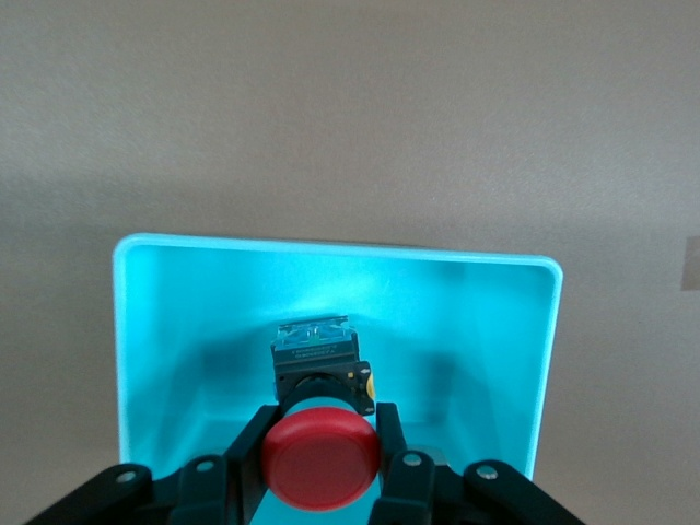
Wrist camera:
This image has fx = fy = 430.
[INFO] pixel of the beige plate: No beige plate in this image.
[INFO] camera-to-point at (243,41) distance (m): 0.184
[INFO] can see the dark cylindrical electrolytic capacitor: N.
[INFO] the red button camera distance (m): 0.126
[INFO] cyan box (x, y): (327,280)
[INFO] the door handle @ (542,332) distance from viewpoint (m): Door handle not visible.
